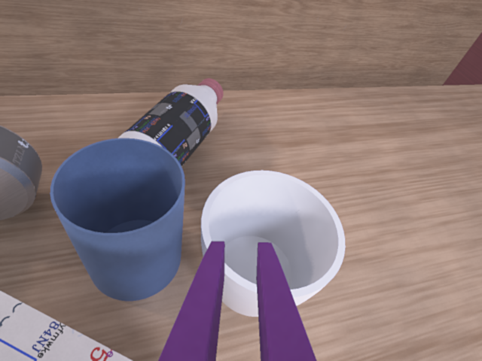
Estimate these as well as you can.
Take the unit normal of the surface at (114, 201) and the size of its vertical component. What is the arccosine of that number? about 89°
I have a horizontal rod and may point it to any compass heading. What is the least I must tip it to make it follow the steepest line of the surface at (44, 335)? about 0°
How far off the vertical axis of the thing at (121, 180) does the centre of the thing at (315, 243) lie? about 4 in
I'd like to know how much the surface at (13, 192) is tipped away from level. about 90°
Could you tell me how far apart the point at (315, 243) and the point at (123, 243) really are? about 5 in
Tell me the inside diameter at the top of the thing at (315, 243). about 3 in
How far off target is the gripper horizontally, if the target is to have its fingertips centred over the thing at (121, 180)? about 3 in
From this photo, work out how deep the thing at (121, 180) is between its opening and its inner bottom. about 4 in
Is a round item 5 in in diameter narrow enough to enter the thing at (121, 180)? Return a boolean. false
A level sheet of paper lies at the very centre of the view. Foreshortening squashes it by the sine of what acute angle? about 49°
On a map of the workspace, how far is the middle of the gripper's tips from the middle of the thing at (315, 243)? about 2 in
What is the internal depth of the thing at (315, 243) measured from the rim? about 3 in
